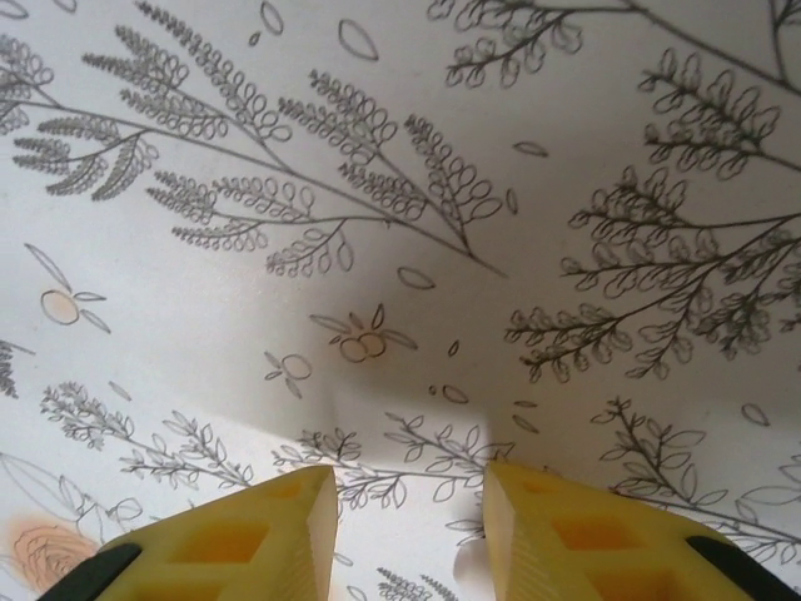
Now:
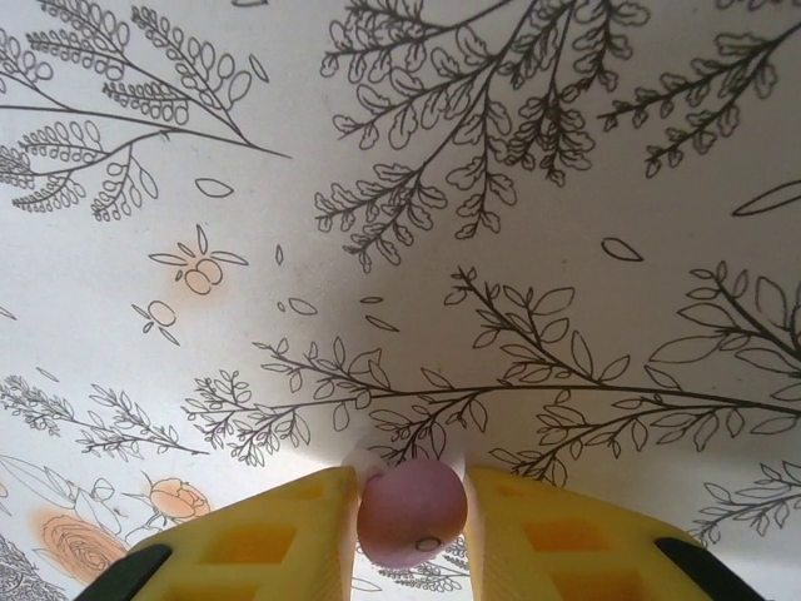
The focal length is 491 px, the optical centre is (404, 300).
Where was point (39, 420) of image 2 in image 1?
[82, 430]
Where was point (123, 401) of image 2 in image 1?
[203, 433]
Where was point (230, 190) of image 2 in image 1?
[431, 286]
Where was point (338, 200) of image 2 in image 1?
[534, 321]
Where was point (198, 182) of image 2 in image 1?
[401, 270]
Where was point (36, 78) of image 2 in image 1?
[269, 136]
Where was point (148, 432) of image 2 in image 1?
[218, 466]
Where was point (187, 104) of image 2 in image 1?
[424, 206]
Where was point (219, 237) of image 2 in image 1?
[398, 319]
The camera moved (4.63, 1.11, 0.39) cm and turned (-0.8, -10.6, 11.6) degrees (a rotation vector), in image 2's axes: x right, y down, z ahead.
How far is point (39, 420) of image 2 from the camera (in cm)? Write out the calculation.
Same point in image 1: (82, 430)
Lens distortion: small
Without the rotation = (82, 430) rotated by (0.8, 10.6, -11.6) degrees = (227, 459)
Disparity in x = 227 - 39 = 188 px
Pixels from centre = 227 - 404 = -177 px
Depth = (focal length * move right - pixels from centre * move ahead) / disparity = (491 * 4.63 - (-177) * 0.39) / 188 = (2273.33 - (-69.03)) / 188 = 2342.36 / 188 = 12.5 cm
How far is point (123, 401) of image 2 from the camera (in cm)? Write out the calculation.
Same point in image 1: (203, 433)
Lens distortion: small
Without the rotation = (203, 433) rotated by (0.8, 10.6, -11.6) degrees = (330, 446)
Disparity in x = 330 - 123 = 207 px
Pixels from centre = 330 - 404 = -74 px
Depth = (focal length * move right - pixels from centre * move ahead) / disparity = (491 * 4.63 - (-74) * 0.39) / 207 = (2273.33 - (-28.86)) / 207 = 2302.19 / 207 = 11.1 cm
